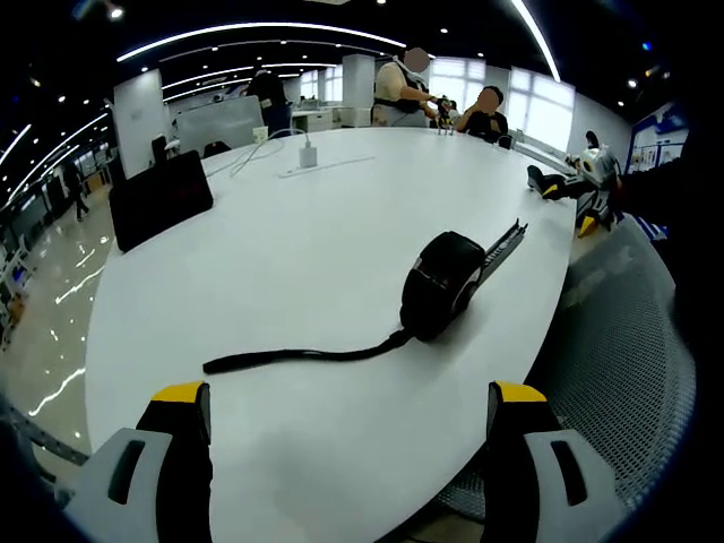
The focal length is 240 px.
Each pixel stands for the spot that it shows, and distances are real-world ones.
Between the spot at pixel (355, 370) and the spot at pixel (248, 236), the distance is 258mm.
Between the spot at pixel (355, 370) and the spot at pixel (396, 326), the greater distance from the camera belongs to the spot at pixel (396, 326).
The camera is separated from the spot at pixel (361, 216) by 380mm.
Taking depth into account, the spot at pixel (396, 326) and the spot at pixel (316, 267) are 122mm apart.
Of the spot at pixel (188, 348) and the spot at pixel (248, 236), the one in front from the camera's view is the spot at pixel (188, 348).
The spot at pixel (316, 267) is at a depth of 285mm.
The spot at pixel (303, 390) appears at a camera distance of 170mm.
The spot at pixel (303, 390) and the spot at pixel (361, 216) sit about 285mm from each other.
